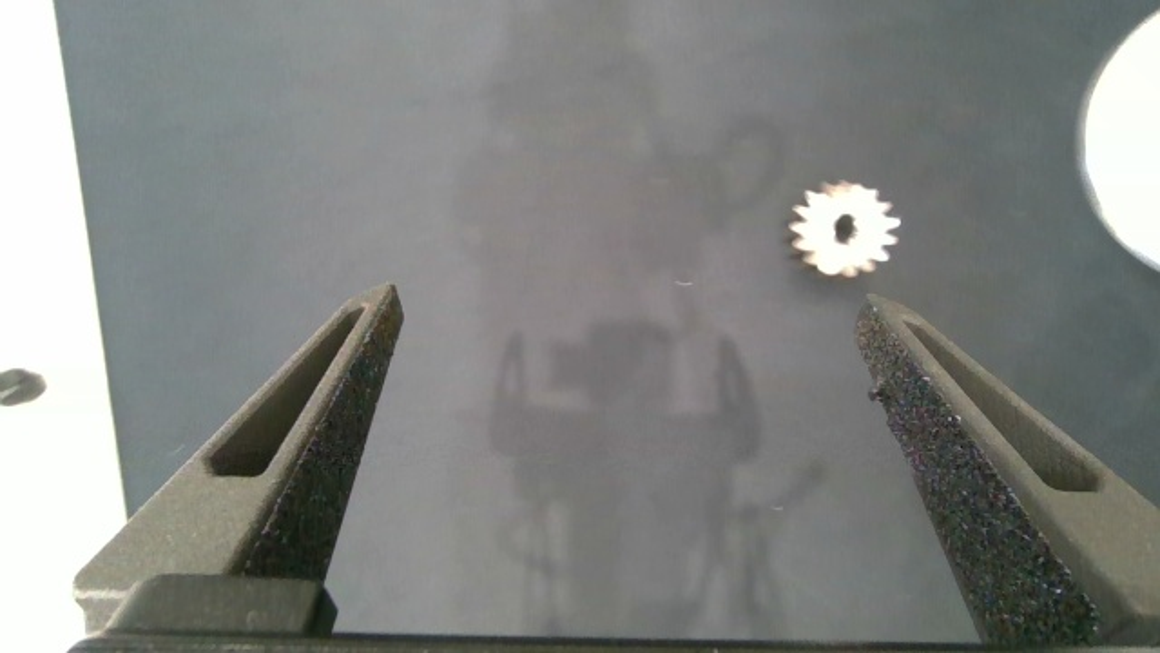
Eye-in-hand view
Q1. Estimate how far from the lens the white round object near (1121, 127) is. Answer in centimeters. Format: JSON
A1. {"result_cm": 27.2}

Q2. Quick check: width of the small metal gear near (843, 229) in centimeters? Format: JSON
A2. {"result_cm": 4.4}

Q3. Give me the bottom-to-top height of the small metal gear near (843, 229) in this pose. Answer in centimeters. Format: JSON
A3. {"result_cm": 2.4}

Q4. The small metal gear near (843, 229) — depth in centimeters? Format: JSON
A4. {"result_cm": 27.3}

